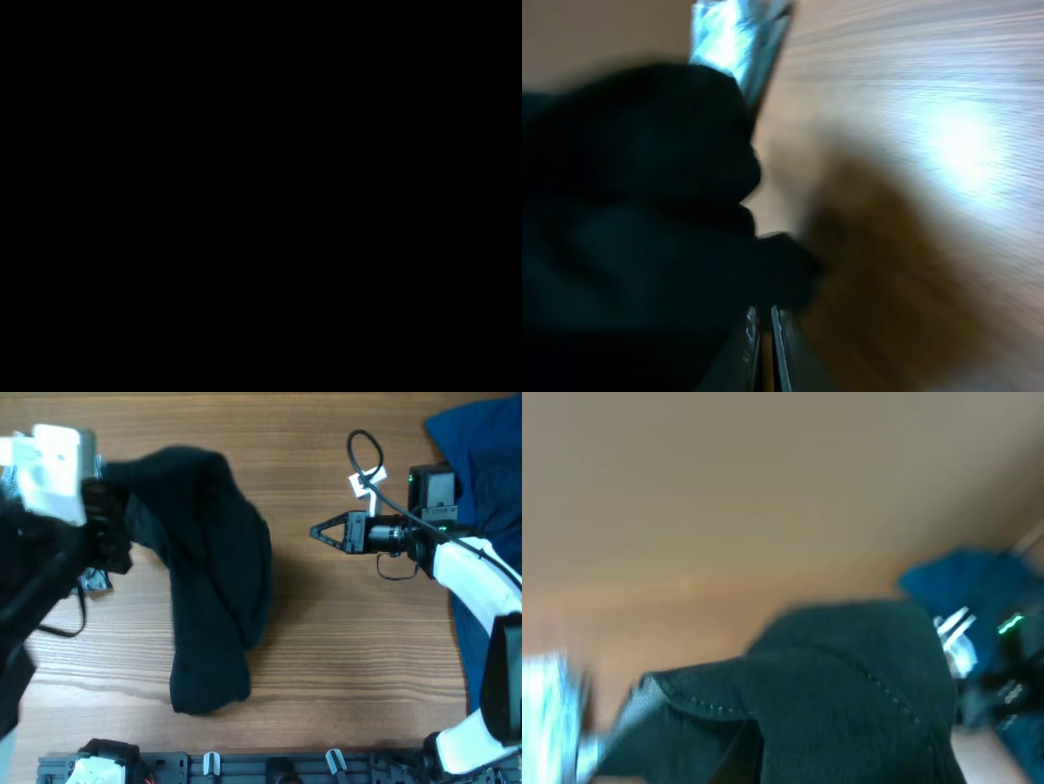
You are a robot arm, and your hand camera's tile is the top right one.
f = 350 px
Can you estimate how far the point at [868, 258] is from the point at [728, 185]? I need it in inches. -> 4.8
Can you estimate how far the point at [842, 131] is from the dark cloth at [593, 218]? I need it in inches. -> 8.5
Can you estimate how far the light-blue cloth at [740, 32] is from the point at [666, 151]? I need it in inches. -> 13.3
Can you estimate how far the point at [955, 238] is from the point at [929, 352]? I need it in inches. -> 2.7
